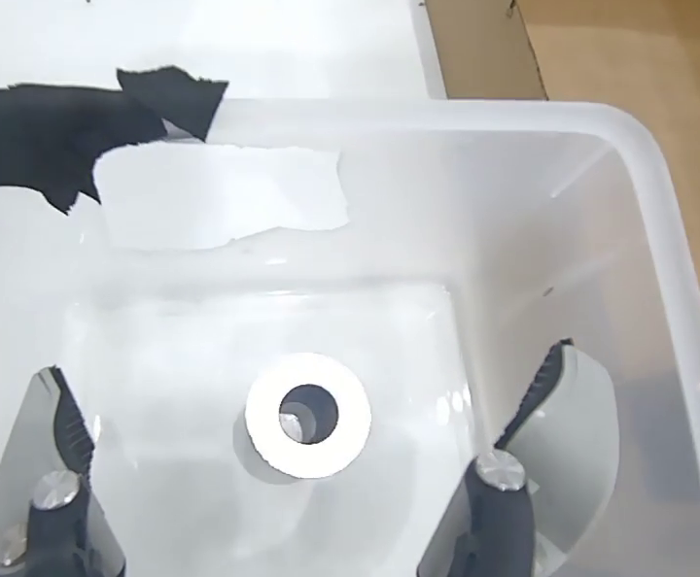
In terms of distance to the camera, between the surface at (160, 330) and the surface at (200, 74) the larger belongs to the surface at (200, 74).
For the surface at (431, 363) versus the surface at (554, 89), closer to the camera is the surface at (431, 363).
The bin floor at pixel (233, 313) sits 19.4 centimeters from the camera.
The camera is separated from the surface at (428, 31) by 26.9 centimeters.
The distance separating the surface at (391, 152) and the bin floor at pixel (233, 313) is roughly 9.9 centimeters.
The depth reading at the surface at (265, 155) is 12.3 centimeters.
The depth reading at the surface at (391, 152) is 13.1 centimeters.
